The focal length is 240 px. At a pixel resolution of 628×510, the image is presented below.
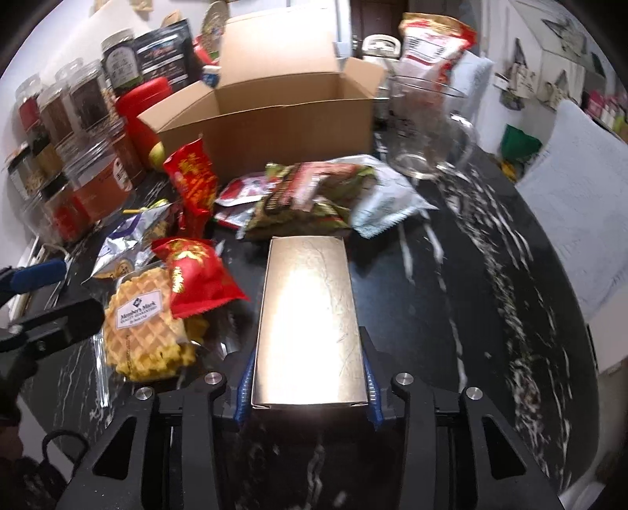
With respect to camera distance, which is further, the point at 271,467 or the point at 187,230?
the point at 187,230

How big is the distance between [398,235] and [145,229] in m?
0.220

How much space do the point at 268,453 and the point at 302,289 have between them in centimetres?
9.5

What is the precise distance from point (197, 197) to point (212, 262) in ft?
0.281

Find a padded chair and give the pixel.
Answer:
(580, 188)

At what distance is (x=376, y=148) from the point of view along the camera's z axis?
0.293m

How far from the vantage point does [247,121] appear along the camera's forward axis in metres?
0.197

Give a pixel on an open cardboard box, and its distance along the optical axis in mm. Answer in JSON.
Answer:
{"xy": [274, 114], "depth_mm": 193}

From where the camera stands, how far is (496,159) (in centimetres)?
151.2

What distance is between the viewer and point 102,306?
165 mm

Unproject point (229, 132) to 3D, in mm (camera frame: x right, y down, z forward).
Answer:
(-80, -135, 206)

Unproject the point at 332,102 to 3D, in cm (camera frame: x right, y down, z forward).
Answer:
(2.2, -15.4, 18.7)

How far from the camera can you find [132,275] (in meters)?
0.168

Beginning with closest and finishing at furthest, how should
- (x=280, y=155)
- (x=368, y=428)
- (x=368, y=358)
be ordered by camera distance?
1. (x=368, y=358)
2. (x=368, y=428)
3. (x=280, y=155)

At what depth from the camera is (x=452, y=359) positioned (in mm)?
127

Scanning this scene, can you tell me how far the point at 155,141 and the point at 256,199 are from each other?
0.848 ft

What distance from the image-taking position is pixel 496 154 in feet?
4.941

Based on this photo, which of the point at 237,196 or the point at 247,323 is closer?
the point at 247,323

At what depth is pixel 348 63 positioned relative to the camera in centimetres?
28.4

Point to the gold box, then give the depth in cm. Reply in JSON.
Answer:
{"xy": [308, 314], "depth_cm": 10.3}
